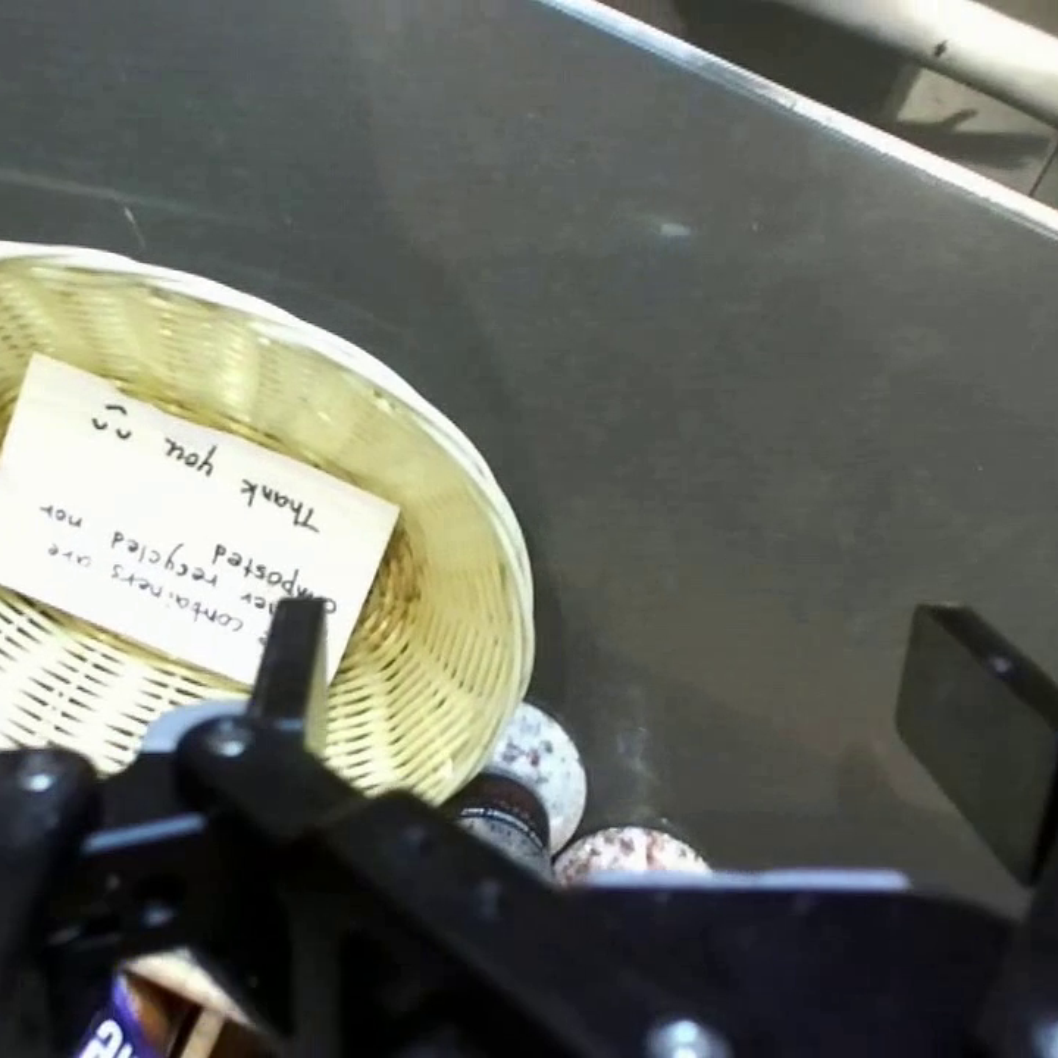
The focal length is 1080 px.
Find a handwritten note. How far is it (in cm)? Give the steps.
Location: (156, 526)
Edges: (133, 640), (219, 430)
Size in the image = √((219 − 133)² + (640 − 430)²) = 227 px
Physical size ≈ 7.4 cm
Depth = focal length × physical size / size in the image = 1080 × 7.4 / 227 = 35.2 cm
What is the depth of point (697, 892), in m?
0.096
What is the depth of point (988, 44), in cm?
38.6
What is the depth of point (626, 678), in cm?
35.2
